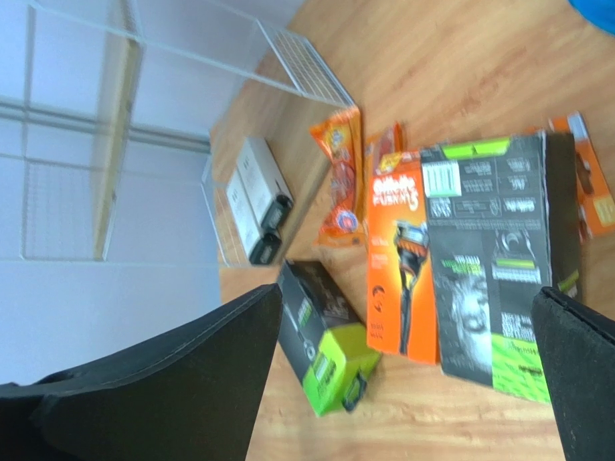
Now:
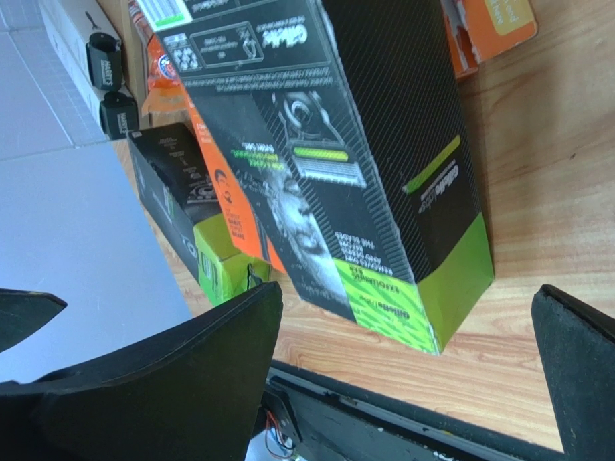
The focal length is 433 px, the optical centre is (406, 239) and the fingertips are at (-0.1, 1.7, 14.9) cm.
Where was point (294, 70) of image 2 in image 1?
[517, 220]
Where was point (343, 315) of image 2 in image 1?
[482, 382]
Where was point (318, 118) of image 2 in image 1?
[523, 245]
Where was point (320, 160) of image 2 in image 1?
[513, 267]
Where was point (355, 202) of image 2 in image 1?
[526, 293]
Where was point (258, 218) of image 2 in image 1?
[430, 312]
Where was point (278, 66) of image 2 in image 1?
[508, 218]
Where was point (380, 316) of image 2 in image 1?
[516, 377]
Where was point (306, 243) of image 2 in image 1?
[472, 324]
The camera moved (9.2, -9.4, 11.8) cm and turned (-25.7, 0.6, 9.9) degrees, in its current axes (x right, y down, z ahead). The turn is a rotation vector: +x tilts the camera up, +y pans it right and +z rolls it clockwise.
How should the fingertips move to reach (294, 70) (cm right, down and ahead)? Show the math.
Match in image 1: (517, 220)
Lens distortion: small
With the camera's turn undone = (517, 220) rotated by (25.7, -0.6, -9.9) degrees = (504, -15)
Parallax in x = 504 - 294 = 210 px
Pixels from centre = 504 - 406 = 98 px
Depth = (focal length * move right - pixels from centre * move ahead) / parallax = (433 * 9.2 - 98 * 11.8) / 210 = (3983.6 - 1156.4) / 210 = 2827.2 / 210 = 13.5 cm
Right of the camera = (x - centre x) * depth / focal length = (294 - 406) * 13.5 / 433 = -3.5 cm
Down from the camera = (y - centre y) * depth / focal length = (70 - 239) * 13.5 / 433 = -5.3 cm
Offset = (right, down, depth) - fingertips = (-3.5, -5.3, 13.5) - (-0.1, 1.7, 14.9) = (-3.4, -7.0, -1.4) cm
Would closing now pinch that exact spot? no
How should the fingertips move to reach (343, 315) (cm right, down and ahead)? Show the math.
Match in image 1: (482, 382)
Lens distortion: small
With the camera's turn undone = (482, 382) rotated by (25.7, -0.6, -9.9) degrees = (481, 169)
Parallax in y = 169 - 315 = -146 px
Pixels from centre = 169 - 239 = -70 px
Depth = (focal length * move down - pixels from centre * move ahead) / parallax = (433 * (-9.4) - (-70) * 11.8) / (-146) = (-4070.2 - (-826)) / (-146) = -3244.2 / (-146) = 22.2 cm
Right of the camera = (x - centre x) * depth / focal length = (343 - 406) * 22.2 / 433 = -3.2 cm
Down from the camera = (y - centre y) * depth / focal length = (315 - 239) * 22.2 / 433 = 3.9 cm
Offset = (right, down, depth) - fingertips = (-3.2, 3.9, 22.2) - (-0.1, 1.7, 14.9) = (-3.1, 2.2, 7.3) cm
Would closing now pinch that exact spot? no
